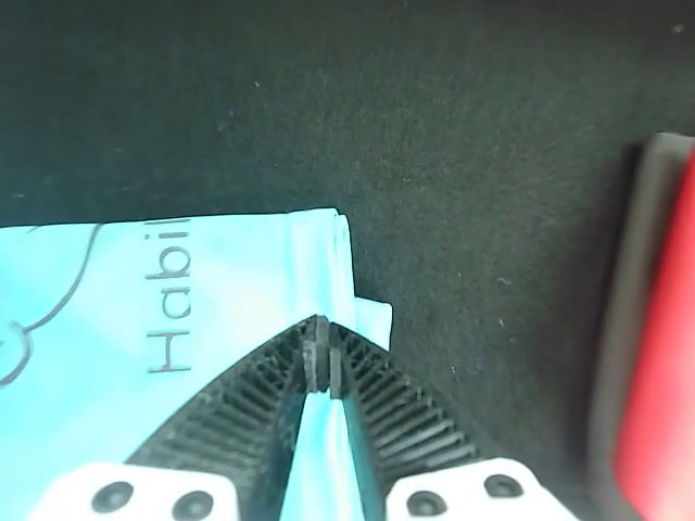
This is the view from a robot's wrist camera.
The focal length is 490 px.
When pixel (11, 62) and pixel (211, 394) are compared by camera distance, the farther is pixel (11, 62).
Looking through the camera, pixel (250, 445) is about 89 mm away.
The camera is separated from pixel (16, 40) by 202 mm.
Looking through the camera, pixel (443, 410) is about 99 mm away.
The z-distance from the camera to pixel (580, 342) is 207 mm.
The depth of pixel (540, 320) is 207 mm.
